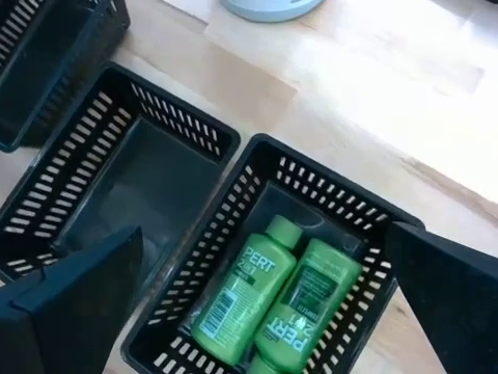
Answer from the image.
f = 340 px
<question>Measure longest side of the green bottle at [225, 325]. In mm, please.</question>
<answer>96mm.</answer>
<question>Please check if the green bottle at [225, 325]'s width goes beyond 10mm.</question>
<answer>Yes.</answer>
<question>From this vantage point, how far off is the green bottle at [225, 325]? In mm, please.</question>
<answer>209mm.</answer>
